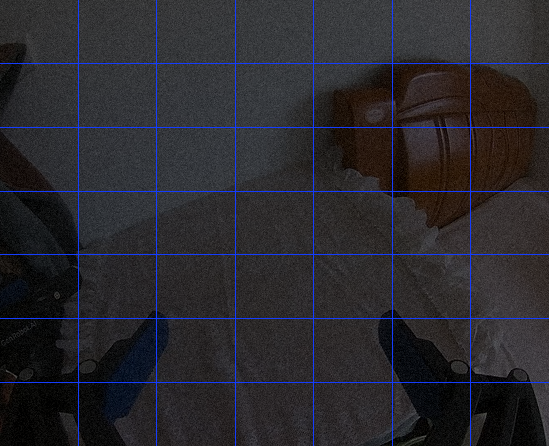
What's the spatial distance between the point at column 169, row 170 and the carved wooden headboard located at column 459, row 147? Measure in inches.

approx 32.4 in

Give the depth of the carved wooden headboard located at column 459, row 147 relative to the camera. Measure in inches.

Depth: 24.3 in.

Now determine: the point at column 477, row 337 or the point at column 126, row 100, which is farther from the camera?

The point at column 126, row 100 is further.

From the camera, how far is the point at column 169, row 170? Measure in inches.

21.3 in or so.

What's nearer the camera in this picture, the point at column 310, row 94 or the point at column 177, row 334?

That would be the point at column 177, row 334.

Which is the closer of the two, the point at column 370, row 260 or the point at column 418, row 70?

The point at column 370, row 260 is closest.

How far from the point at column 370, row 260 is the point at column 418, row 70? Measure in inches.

That's roughly 20.4 in.

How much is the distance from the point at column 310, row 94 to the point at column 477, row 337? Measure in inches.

roughly 23.0 in

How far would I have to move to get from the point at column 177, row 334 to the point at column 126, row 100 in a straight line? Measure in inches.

I get 18.0 in.

